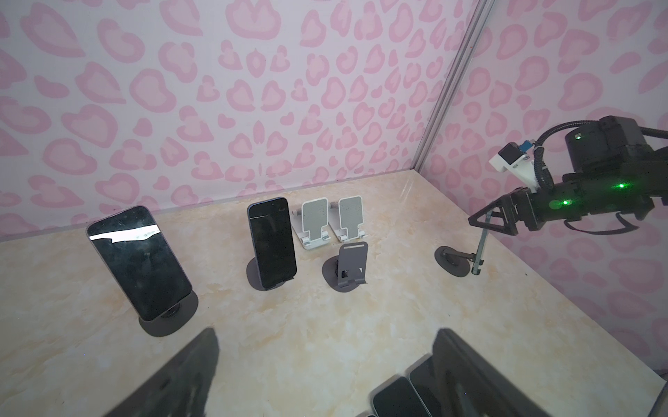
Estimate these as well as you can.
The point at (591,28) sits 49 cm from the camera.
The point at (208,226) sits 54 cm from the camera.
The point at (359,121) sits 69 cm from the camera.
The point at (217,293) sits 43 cm from the camera.
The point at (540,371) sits 42 cm from the camera.
